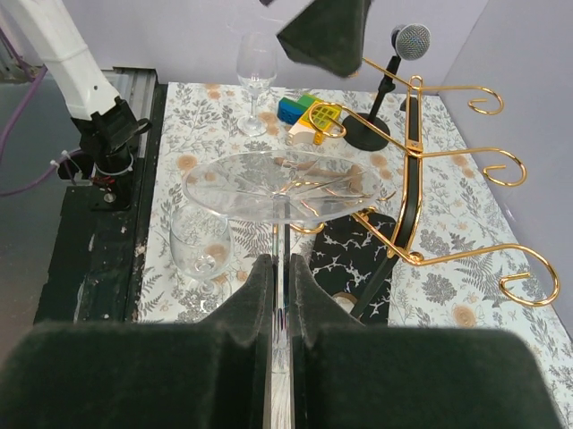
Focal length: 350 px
Prompt: Tell me the distance between the spot at pixel (98,50) and the spot at pixel (34,325). Measure in mm. Roughly is fine. Format: JSON
Response: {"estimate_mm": 608}

Prompt: What's the depth to the spot at pixel (98,50), in mm? Roughly is fine. Format: JSON
Response: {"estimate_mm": 780}

Prompt: Compared with the spot at pixel (277,22), is the spot at pixel (555,210) closer to the camera? Format: JSON
Response: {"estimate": true}

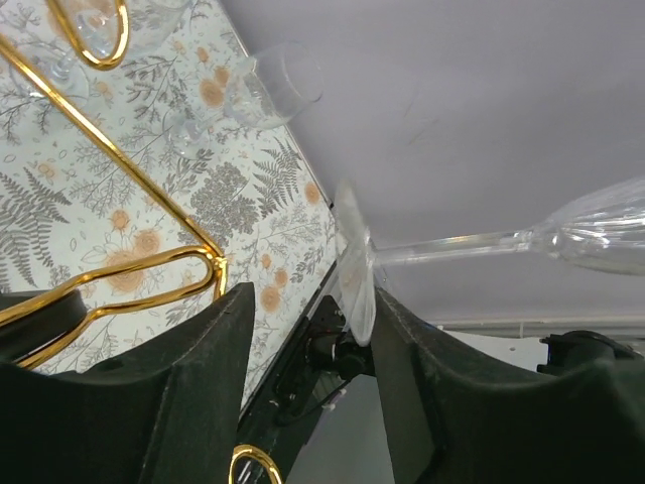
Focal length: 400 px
Prompt: Tell me the distance between the spot at pixel (447,22) and the spot at pixel (444,397). Measure in mm. Roughly is fine. Format: JSON
Response: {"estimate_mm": 564}

Prompt: What's the depth to the spot at pixel (477,263), in mm? Roughly is fine. Format: JSON
Response: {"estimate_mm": 755}

Prompt: Compared with the spot at pixel (165,282), is the spot at pixel (430,155) closer to the camera? Format: JSON
Response: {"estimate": false}

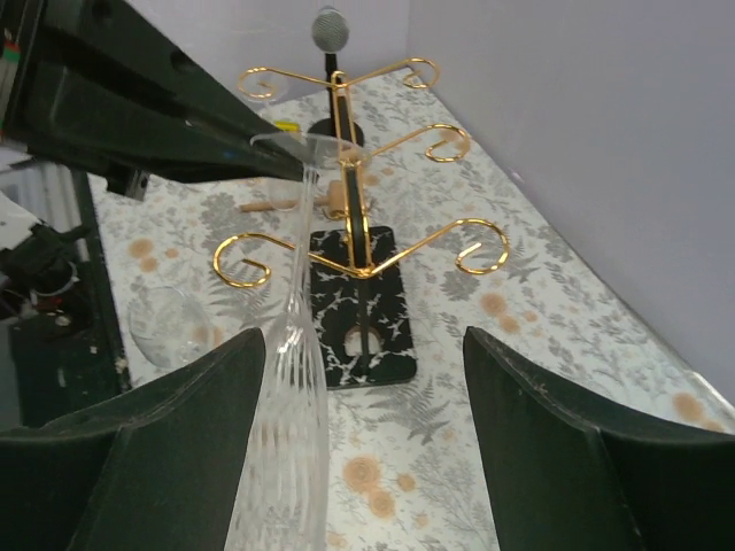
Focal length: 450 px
Prompt: Tell me the distance between the spot at pixel (341,225) and the spot at pixel (456,488). Measure in mm. Roughly is fine. Format: JSON
Response: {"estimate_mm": 438}

Prompt: What's the depth to the spot at pixel (443,132), in mm? Roughly is fine. Format: JSON
Response: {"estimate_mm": 902}

Prompt: Compared with the spot at pixel (456,488), is the spot at pixel (49,134) closer to the camera? Format: JSON
Response: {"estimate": true}

